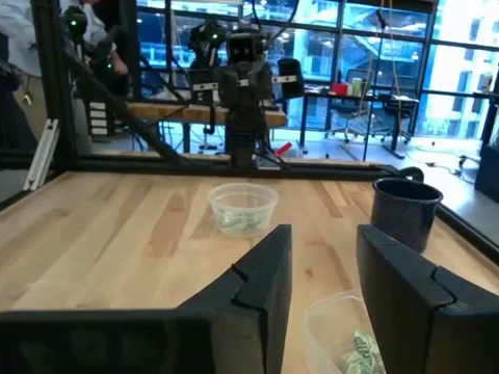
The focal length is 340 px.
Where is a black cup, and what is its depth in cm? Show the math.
Position in the image: (406, 202)
Edges: (374, 202), (432, 222)
Apparent size = √((432 − 374)² + (222 − 202)²) = 61 px
True size ≈ 8.4 cm
Depth = focal length × true size / apparent size = 340 × 8.4 / 61 = 46.8 cm
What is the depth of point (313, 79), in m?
4.243
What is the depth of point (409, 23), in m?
4.220
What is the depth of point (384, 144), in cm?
451.4
